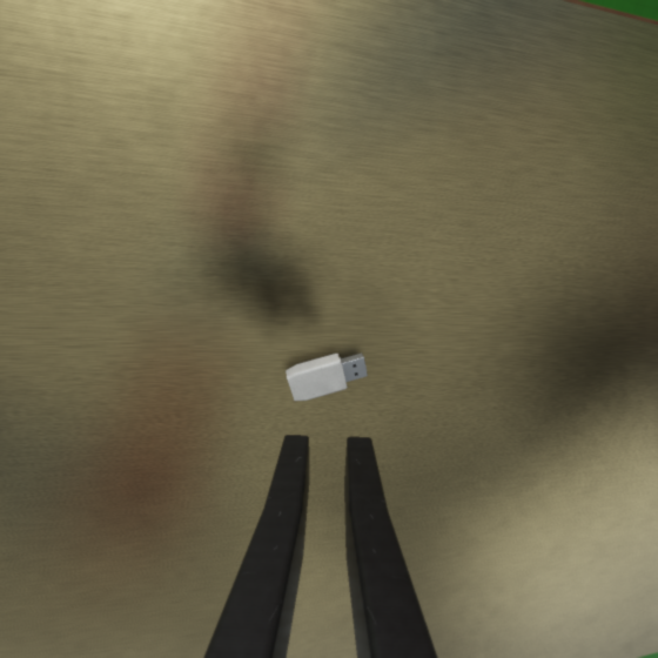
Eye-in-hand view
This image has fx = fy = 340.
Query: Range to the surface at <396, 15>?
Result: 11.7 cm.
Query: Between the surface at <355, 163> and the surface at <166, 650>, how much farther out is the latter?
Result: 13.1 cm.
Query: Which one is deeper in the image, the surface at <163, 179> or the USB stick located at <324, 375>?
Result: The USB stick located at <324, 375>.
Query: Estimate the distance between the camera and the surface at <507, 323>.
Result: 18.6 cm.
